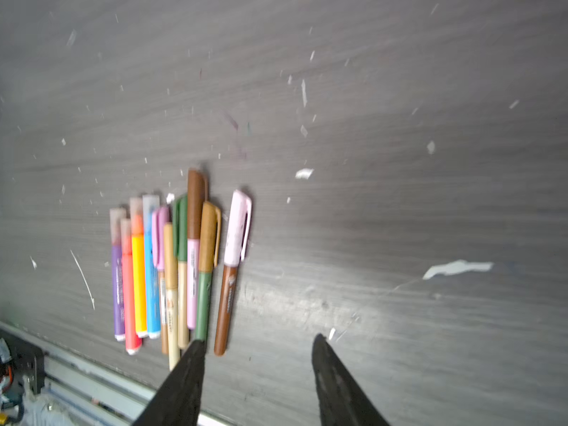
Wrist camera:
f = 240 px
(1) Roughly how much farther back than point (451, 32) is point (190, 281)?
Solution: approximately 2.3 inches
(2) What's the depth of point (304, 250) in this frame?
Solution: approximately 7.3 inches
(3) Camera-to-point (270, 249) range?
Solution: approximately 7.7 inches
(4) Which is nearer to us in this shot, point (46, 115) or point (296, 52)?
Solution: point (296, 52)
